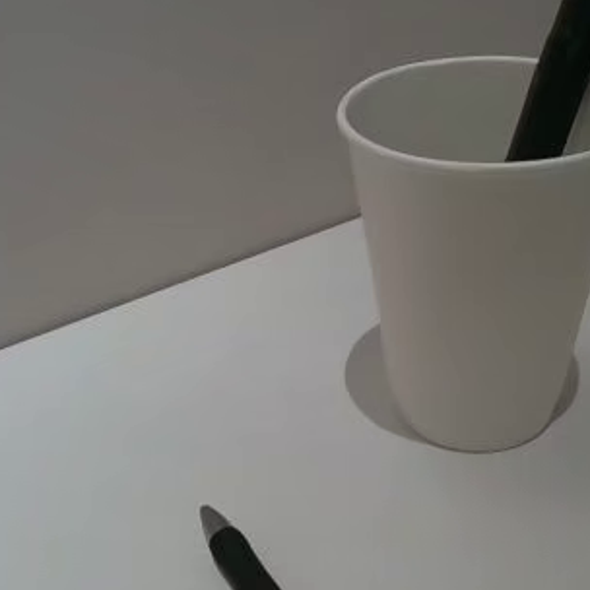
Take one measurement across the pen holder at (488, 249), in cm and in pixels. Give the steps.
True span ≈ 12.5 cm
Edge pixels: (401, 414), (509, 57)
Span in the image = √((509 − 401)² + (414 − 57)²) = 373 px
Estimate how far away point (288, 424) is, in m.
0.289
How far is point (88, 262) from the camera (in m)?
0.339
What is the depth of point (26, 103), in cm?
29.0
